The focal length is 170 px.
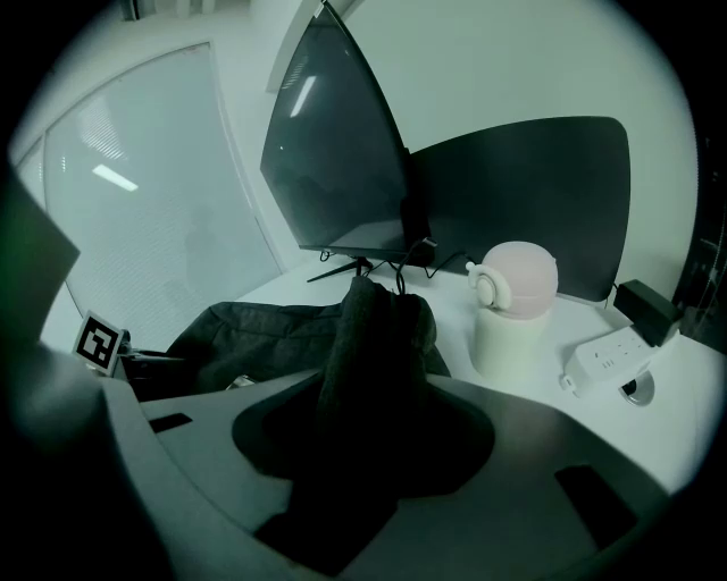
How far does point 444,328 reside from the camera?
0.761 ft

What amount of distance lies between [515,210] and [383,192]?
0.19 meters

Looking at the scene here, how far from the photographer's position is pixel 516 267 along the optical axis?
0.301ft

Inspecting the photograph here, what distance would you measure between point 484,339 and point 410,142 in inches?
20.09

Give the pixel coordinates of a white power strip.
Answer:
(608, 355)

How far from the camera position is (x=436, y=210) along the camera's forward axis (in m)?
0.28

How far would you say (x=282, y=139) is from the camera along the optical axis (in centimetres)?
26.8

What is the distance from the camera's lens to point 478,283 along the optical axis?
110 mm

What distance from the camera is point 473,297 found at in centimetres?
26.4

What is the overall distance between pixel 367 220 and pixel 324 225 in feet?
0.52

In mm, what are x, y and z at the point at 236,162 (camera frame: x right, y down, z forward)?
(-591, -574, 582)

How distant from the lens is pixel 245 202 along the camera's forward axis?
2.173 ft

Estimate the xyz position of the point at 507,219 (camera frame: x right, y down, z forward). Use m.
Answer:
(0.209, -0.098, 0.199)

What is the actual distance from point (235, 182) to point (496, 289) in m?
0.98

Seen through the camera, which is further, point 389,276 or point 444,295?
point 389,276

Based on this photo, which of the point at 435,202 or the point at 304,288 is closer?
the point at 435,202

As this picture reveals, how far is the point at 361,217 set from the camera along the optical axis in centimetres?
24.2

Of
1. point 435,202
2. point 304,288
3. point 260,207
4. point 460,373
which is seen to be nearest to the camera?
point 460,373

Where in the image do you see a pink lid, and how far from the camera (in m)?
[514, 308], 0.092 m
